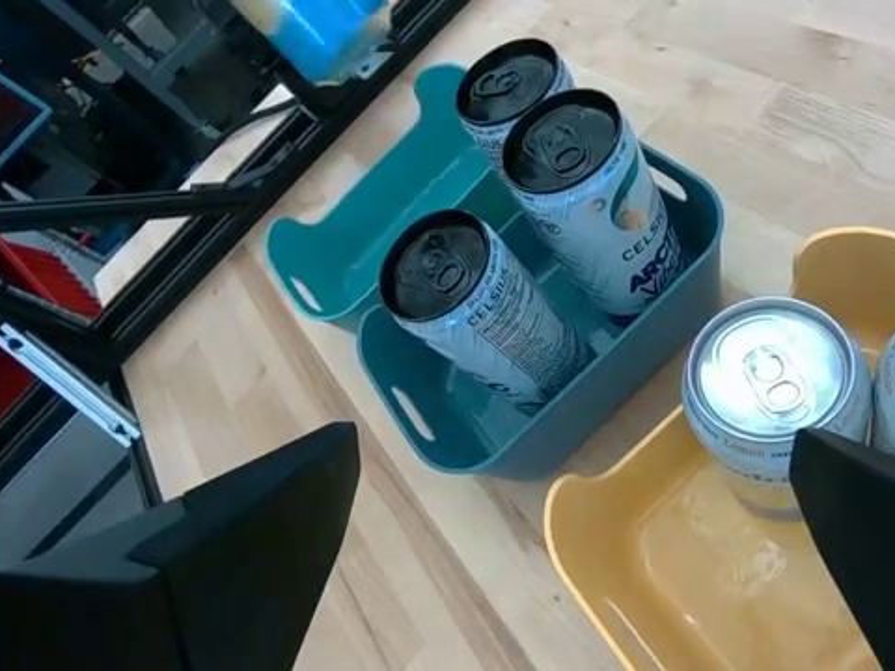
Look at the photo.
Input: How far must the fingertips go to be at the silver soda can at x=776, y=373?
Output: 12.7 cm
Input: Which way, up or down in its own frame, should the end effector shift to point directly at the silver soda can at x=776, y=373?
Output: down
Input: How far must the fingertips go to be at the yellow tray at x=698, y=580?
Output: 23.1 cm
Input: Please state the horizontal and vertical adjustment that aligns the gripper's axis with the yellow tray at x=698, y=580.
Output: right 7.8 cm / down 16.3 cm
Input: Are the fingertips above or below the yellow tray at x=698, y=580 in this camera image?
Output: above
